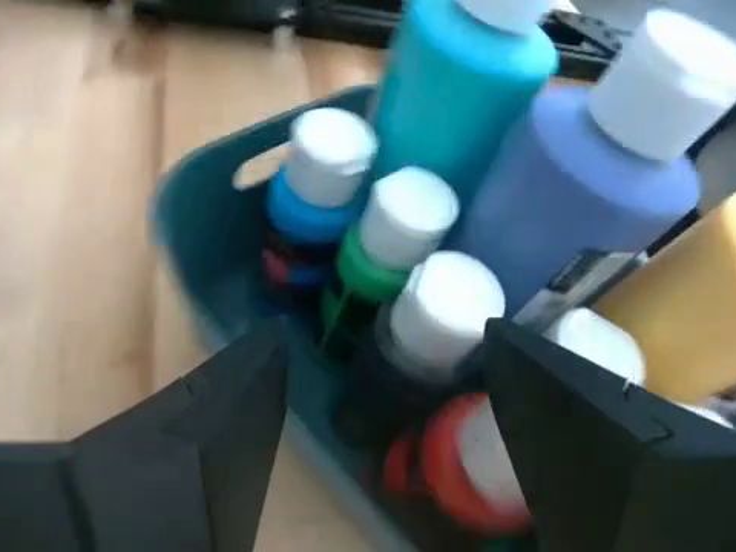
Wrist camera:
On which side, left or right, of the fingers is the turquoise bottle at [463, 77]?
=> right
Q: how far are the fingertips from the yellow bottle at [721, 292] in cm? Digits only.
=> 8.6
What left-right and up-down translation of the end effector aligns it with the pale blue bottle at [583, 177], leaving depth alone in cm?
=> right by 4.5 and up by 3.7
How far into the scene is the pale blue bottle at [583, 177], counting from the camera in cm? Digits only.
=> 11.6
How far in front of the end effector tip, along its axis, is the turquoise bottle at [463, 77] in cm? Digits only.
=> 6.0
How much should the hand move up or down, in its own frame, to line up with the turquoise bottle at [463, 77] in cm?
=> up by 6.0
